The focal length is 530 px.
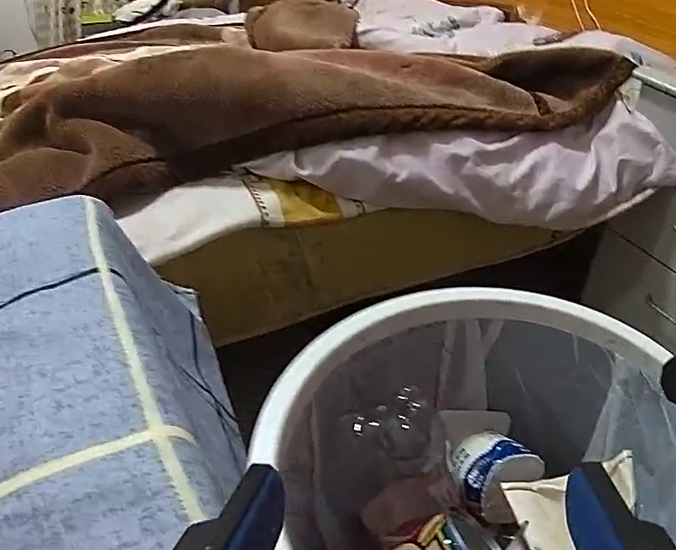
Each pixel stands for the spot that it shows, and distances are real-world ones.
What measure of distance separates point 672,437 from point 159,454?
269mm

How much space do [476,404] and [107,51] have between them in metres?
1.530

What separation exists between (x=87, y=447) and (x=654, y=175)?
2.619 feet

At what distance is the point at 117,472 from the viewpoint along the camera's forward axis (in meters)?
0.207

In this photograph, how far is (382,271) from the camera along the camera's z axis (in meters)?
0.733

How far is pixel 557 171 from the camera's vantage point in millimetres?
709

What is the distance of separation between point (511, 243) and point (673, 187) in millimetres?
286

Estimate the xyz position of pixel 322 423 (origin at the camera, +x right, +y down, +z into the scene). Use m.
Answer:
(-0.009, 0.074, 0.259)

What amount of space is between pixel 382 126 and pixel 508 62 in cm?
29.7

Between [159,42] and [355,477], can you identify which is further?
[159,42]

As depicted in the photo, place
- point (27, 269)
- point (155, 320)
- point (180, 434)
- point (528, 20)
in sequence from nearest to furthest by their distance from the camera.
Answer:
point (180, 434)
point (27, 269)
point (155, 320)
point (528, 20)

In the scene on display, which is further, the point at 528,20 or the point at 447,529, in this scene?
the point at 528,20

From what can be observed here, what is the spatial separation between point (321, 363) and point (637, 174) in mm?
674

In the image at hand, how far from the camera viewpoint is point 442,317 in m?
0.298

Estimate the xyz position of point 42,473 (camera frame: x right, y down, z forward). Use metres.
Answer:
(-0.139, 0.084, 0.203)

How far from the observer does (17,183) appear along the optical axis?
1.861 ft

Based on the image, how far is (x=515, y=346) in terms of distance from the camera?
1.005 ft

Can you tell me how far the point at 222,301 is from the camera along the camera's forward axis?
0.648 m

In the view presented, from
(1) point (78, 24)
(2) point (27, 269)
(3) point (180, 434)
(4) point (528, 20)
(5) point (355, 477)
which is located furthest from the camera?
(1) point (78, 24)

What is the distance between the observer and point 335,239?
0.680 meters

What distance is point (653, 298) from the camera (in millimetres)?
797

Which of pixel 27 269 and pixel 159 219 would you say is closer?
pixel 27 269

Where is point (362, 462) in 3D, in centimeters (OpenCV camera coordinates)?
(1.1, 9.9, 26.8)
